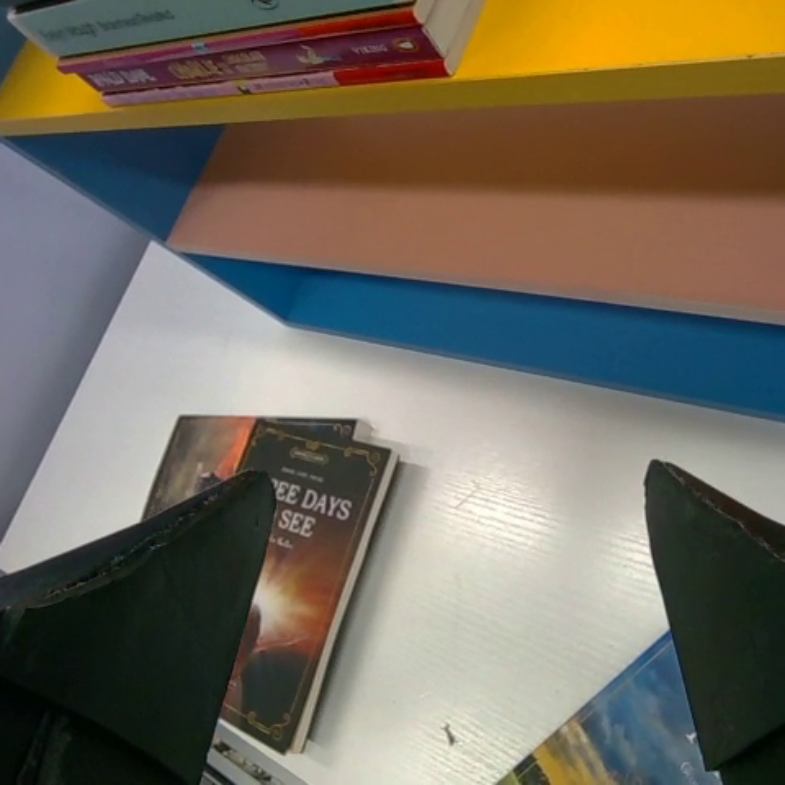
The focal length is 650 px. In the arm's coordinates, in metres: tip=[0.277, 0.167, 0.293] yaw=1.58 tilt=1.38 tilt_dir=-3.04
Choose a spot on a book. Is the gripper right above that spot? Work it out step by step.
Book: at (630, 736)
Going straight down, the gripper lands at: (683, 626)
Offset right in the picture: about -0.034 m
Offset up in the picture: about -0.055 m
Picture right, in the arm's axes = (cos(yaw), sin(yaw)) = (cos(1.58), sin(1.58)) = (-0.009, 1.000)
Picture up, in the arm's axes = (-sin(yaw), cos(yaw)) = (-1.000, -0.009)
Move = offset right * picture right + offset up * picture up = -0.034 * (-0.009, 1.000) + (-0.055) * (-1.000, -0.009) = (0.055, -0.034) m
New position = tip + move = (0.277, 0.167) + (0.055, -0.034) = (0.332, 0.133) m
Length of the move = sqrt(0.055^2 + (-0.034)^2) = 0.065 m
Lined up (within 0.02 m)? 0.065 >= 0.02, so no
